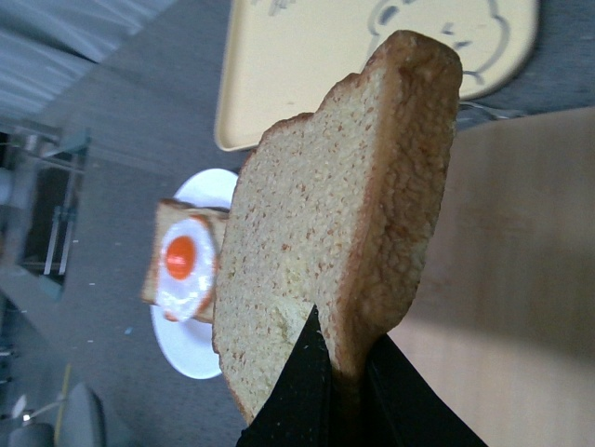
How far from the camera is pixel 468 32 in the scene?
22.4cm

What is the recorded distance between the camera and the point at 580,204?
6.55 inches

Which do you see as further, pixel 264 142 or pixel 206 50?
pixel 206 50

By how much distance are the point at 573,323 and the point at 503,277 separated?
0.033m

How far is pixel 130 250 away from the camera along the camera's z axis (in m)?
0.578

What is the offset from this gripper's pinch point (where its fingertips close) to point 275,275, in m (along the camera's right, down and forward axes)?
(-0.015, -0.007, 0.021)

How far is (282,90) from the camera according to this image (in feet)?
1.137

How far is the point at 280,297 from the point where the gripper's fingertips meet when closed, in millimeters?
19

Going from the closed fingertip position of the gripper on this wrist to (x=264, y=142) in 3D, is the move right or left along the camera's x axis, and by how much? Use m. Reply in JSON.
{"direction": "left", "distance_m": 0.023}

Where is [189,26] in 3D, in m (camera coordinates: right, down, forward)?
(-0.155, -0.287, 0.524)

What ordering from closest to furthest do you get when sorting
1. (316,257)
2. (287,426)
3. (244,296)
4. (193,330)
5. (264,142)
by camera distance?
(287,426)
(316,257)
(244,296)
(264,142)
(193,330)

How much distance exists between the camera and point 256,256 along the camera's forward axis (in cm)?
14.5

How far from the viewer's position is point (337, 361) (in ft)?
0.246

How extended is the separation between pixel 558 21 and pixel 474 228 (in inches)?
4.69

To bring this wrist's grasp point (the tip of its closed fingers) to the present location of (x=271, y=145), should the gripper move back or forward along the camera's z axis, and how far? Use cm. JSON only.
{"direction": "forward", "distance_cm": 6.0}

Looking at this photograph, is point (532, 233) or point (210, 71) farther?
point (210, 71)

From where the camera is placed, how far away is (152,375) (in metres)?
0.466

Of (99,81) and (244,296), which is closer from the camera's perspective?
(244,296)

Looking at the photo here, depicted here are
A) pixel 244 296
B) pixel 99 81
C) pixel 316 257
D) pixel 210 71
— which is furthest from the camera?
pixel 99 81

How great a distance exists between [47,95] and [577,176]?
1.459 metres

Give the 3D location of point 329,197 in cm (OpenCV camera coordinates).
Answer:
(0.8, -0.8, 9.5)

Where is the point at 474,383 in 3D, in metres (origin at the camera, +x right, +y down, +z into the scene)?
(0.089, 0.078, 0.186)

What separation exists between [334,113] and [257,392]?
88mm

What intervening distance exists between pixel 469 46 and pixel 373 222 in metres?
0.204

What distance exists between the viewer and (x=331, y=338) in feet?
0.253

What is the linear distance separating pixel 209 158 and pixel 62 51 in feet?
2.280

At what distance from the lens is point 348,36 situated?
0.972ft
